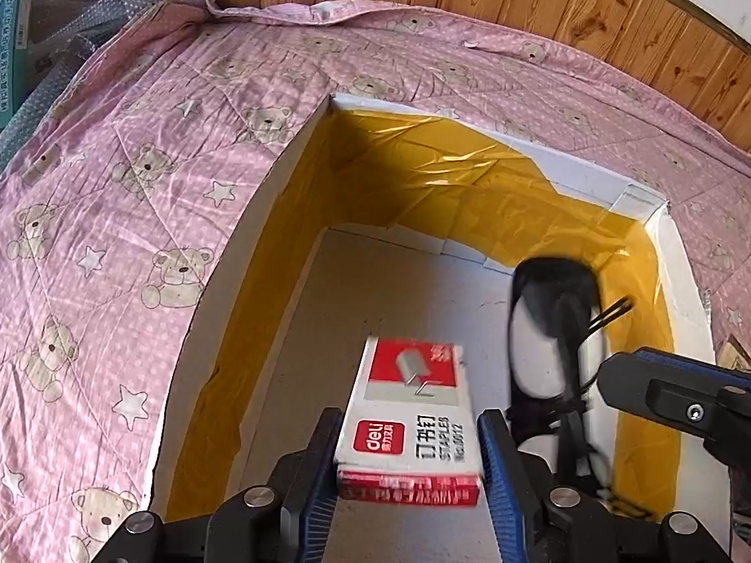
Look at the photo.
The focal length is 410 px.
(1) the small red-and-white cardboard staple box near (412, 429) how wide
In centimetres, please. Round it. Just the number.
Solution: 3
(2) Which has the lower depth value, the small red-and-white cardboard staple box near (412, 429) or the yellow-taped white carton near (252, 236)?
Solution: small red-and-white cardboard staple box
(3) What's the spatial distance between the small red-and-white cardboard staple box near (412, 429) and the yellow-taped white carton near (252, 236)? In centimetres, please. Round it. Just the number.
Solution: 12
